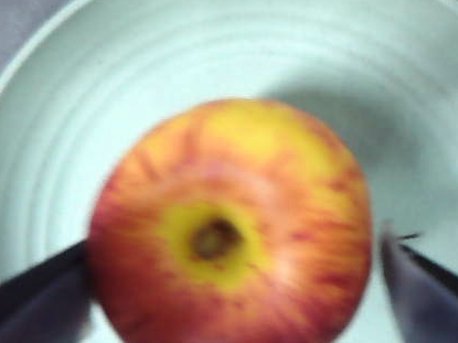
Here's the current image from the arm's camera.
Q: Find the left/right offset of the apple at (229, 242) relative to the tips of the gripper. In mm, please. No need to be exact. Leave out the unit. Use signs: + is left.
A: 3
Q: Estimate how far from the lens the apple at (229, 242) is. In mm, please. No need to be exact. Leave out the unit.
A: 111
